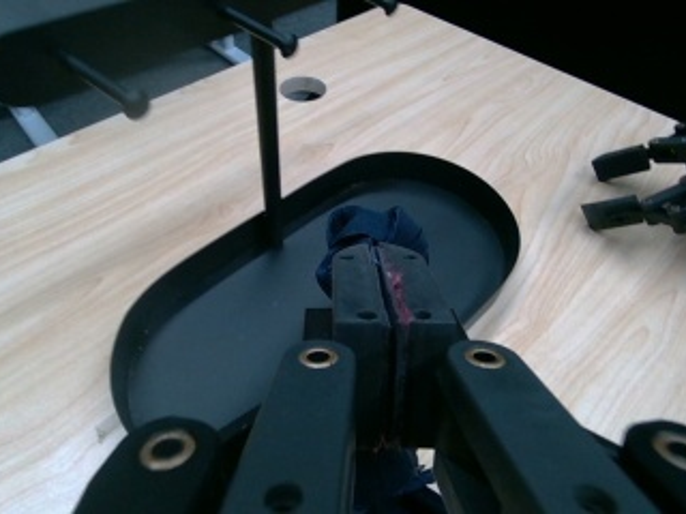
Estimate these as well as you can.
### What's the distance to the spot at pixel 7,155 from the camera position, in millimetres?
1318 millimetres.

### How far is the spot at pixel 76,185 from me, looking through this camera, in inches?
14.9 inches.

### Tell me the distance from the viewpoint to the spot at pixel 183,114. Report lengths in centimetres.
44.9 centimetres.

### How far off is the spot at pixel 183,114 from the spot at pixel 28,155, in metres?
0.140 metres.

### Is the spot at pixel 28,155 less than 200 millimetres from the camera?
No.

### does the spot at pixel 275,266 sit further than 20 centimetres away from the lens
Yes.

